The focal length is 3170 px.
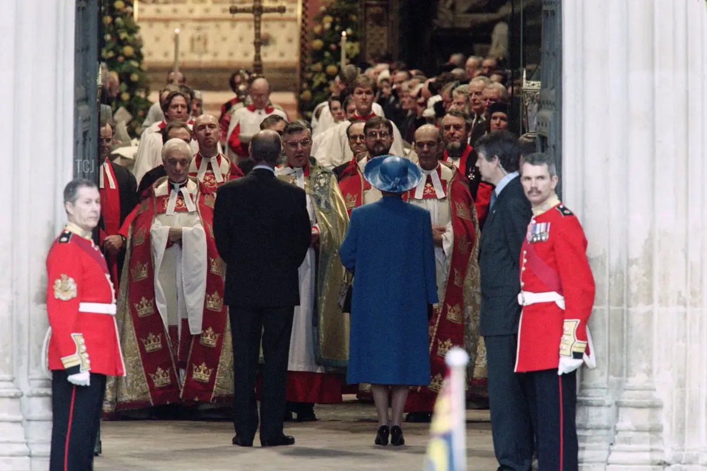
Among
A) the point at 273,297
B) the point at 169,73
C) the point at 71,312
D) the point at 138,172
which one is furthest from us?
the point at 169,73

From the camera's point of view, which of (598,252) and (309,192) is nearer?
(598,252)

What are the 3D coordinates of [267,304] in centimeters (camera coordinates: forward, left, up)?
(1980, 54, -43)

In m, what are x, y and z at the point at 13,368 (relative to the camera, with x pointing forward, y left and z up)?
(16.62, 1.78, -0.70)

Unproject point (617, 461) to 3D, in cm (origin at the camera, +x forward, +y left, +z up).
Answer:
(1645, -137, -117)

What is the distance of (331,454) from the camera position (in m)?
19.4

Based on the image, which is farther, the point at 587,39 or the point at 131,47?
the point at 131,47

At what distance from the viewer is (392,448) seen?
19.9 m

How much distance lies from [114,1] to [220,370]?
15.2 metres

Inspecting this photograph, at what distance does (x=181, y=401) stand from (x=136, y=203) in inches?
68.9

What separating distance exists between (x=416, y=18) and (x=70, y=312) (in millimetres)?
24033

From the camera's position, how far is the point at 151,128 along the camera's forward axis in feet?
92.3

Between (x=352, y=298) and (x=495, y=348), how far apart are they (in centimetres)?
369

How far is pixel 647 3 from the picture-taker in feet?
55.0

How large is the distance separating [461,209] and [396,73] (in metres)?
10.1

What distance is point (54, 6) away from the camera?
55.6 ft

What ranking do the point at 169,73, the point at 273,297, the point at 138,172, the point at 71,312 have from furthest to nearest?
1. the point at 169,73
2. the point at 138,172
3. the point at 273,297
4. the point at 71,312

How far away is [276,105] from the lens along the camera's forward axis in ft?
128

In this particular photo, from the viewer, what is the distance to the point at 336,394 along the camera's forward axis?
22812 mm

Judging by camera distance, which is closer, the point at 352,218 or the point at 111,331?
the point at 111,331

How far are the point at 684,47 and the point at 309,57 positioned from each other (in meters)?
23.7

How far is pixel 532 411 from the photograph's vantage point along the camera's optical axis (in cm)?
1655

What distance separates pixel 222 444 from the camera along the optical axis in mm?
20297
